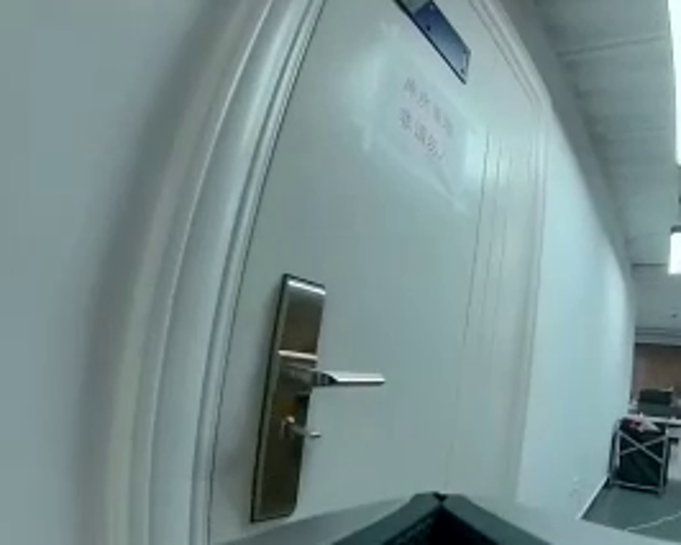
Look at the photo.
what's the real distance the surface at 392,6 to the surface at 129,167
Answer in inches.

22.9in.

The surface at 610,8 farther than the surface at 129,167 by, in inches?

31.9in.

Check whether the distance from the camera to the surface at 392,6 is below 40in. Reply YES or NO.

YES.

Is the gap between the camera and the surface at 577,234 smaller than 35in? Reply YES or NO.

NO.

What's the depth of the surface at 244,8 in this frame, in inches?

17.8in.

Please tell me the depth of the surface at 175,116 as seen from the camera. Answer in inches.

16.1in.

Say how far the surface at 175,116 is from the surface at 577,234. Answer in inches.

69.7in.

what is distance of the surface at 574,167 to the camera
Answer in inches.

64.6in.

